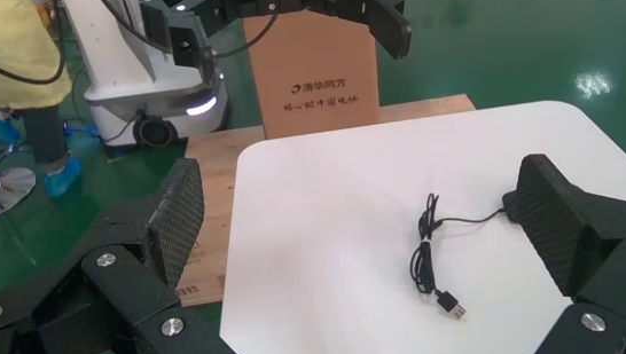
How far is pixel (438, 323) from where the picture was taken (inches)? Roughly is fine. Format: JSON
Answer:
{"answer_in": 21}
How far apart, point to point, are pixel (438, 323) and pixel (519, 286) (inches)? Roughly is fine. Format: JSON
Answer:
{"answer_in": 4}
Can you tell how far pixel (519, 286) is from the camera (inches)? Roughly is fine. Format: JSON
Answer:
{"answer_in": 22}
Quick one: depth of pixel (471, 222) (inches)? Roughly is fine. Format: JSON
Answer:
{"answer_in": 25}
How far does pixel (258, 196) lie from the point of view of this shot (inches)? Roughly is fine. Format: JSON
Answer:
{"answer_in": 27}
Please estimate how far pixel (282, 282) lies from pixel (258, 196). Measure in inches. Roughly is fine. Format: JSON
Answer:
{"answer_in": 6}
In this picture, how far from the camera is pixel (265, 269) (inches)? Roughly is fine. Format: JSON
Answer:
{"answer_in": 23}
